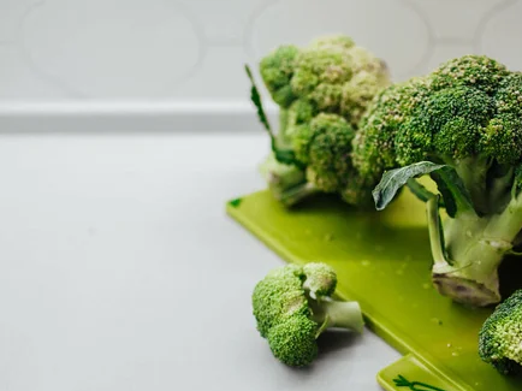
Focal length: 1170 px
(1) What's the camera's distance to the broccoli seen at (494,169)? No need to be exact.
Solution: 65 centimetres
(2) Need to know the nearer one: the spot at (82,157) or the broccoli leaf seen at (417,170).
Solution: the broccoli leaf seen at (417,170)
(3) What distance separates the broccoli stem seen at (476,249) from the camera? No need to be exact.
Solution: 65 centimetres
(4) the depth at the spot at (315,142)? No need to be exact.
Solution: 72 centimetres
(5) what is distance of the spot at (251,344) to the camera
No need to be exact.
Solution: 65 centimetres
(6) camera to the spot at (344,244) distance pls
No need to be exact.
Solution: 72 centimetres
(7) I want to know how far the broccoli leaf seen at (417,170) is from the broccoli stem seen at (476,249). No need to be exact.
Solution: 7 centimetres
